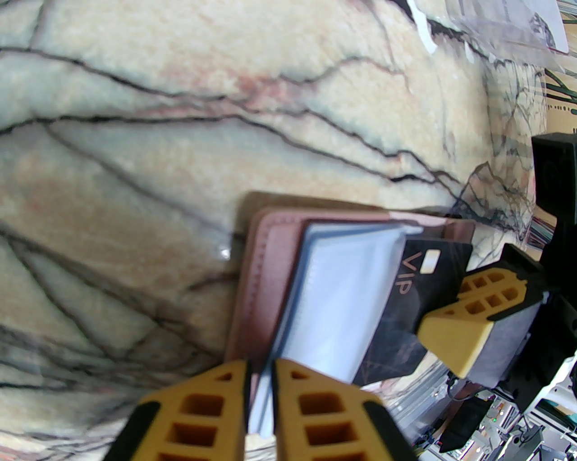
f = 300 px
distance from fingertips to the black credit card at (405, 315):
3.0 inches
